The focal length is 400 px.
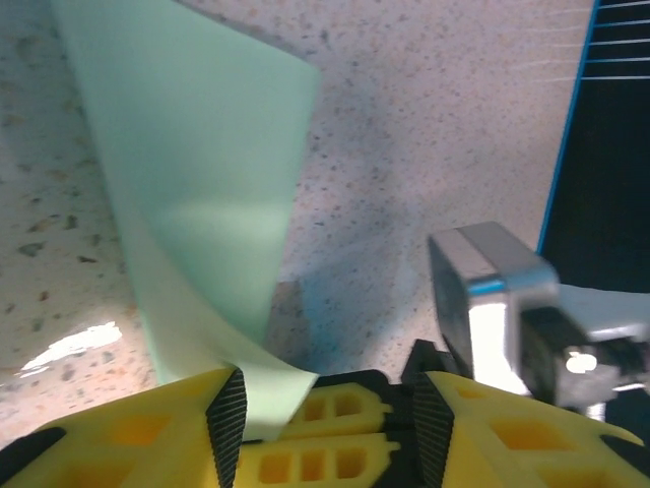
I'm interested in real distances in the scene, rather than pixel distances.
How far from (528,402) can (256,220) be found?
9.4 centimetres

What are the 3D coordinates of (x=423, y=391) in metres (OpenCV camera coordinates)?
(0.022, 0.033, 0.088)

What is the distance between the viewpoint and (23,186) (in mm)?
85

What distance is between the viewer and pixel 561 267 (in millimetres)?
511

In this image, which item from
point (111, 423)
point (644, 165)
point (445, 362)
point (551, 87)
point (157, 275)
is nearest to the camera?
point (111, 423)

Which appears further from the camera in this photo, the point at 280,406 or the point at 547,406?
the point at 280,406

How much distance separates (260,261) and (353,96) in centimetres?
7.6

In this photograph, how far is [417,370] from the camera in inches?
6.42

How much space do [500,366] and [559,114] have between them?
0.382 metres

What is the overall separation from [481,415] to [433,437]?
1.8 cm

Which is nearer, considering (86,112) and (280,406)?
(86,112)

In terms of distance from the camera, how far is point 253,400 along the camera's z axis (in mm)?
114

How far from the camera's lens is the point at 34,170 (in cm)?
8.5

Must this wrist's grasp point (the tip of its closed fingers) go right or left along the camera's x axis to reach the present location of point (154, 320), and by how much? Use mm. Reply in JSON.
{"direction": "left", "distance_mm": 50}

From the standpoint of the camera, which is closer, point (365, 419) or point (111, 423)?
point (111, 423)

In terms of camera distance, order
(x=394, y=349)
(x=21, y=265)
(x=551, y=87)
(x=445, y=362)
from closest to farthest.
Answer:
(x=21, y=265) → (x=445, y=362) → (x=394, y=349) → (x=551, y=87)

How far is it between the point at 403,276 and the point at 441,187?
0.191 feet

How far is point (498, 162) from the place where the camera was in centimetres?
29.9

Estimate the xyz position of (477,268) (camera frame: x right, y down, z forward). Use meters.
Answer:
(0.042, 0.007, 0.107)

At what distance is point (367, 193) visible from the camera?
18.0cm

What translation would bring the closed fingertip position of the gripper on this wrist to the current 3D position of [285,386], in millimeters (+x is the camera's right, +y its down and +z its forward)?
(-13, 9, 26)

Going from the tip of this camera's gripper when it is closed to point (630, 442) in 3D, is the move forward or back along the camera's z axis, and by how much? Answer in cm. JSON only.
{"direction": "back", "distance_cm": 3.4}

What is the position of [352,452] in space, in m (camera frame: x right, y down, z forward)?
(0.009, 0.065, 0.121)

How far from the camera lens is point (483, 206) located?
11.72 inches

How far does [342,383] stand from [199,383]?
3.07 inches

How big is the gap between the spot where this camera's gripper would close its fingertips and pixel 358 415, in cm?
4.7

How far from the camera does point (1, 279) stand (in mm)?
86
